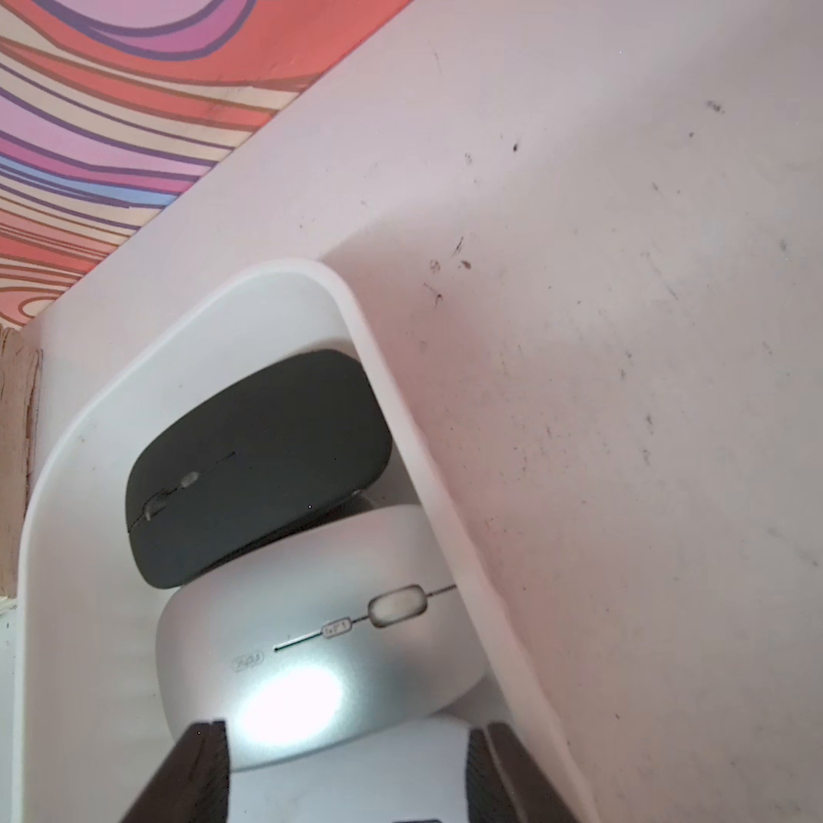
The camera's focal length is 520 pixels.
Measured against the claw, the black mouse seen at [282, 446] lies left.
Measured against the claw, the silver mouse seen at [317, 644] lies left.
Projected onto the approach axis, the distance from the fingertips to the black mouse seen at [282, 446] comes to 10.0 cm.
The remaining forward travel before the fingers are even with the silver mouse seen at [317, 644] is 4.9 cm.
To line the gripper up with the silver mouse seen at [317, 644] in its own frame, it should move 1.2 cm to the left and 2.3 cm down.
